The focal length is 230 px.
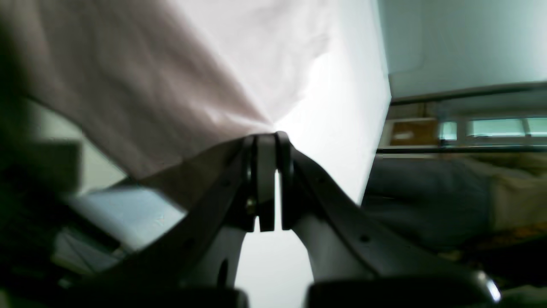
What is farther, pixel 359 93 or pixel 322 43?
pixel 359 93

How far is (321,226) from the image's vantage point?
0.07 m

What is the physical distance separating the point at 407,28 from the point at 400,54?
0.240ft

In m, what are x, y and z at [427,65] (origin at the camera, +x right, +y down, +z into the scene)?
(0.452, -0.262, 0.687)

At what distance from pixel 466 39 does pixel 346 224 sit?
795 mm

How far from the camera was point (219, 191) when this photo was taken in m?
0.08

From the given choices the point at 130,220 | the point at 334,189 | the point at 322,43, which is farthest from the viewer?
the point at 322,43

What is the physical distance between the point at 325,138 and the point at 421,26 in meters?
0.50

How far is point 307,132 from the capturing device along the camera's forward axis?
34.7 centimetres

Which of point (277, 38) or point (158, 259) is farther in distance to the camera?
point (277, 38)

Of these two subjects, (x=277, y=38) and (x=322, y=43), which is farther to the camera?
(x=322, y=43)

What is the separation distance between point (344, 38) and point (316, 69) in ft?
0.47

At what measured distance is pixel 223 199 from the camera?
0.07 meters

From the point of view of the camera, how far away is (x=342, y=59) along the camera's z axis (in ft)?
1.45

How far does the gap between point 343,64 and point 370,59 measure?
0.19m

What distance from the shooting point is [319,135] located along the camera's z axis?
38.6 cm

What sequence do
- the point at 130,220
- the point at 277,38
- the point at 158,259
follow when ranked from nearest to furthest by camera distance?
the point at 158,259
the point at 130,220
the point at 277,38

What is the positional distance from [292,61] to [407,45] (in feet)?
1.86

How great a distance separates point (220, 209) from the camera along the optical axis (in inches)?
2.73

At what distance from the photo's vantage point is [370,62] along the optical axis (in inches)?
22.80

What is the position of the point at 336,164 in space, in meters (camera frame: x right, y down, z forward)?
(0.122, 0.020, 0.452)

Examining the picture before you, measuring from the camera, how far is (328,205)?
0.228ft

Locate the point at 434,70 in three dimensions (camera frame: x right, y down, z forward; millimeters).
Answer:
(475, -248, 687)
